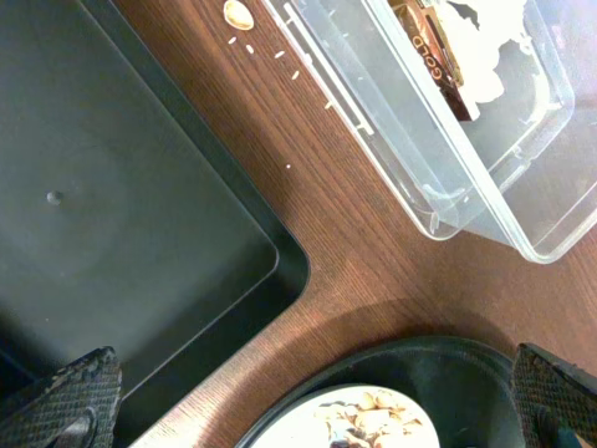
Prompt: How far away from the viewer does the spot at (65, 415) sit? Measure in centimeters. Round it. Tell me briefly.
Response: The range from the camera to the spot at (65, 415) is 8 centimeters.

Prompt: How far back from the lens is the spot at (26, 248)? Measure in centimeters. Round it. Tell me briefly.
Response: From the lens, the spot at (26, 248) is about 24 centimeters away.

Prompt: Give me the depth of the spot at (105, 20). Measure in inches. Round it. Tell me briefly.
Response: Along the camera's viewing axis, the spot at (105, 20) is 9 inches out.

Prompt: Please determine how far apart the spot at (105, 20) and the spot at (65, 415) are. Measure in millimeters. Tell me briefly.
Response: The straight-line distance between the spot at (105, 20) and the spot at (65, 415) is 228 millimeters.

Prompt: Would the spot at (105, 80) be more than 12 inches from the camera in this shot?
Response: no

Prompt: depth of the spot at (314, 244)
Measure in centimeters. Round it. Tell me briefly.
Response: The spot at (314, 244) appears at a camera distance of 30 centimeters.

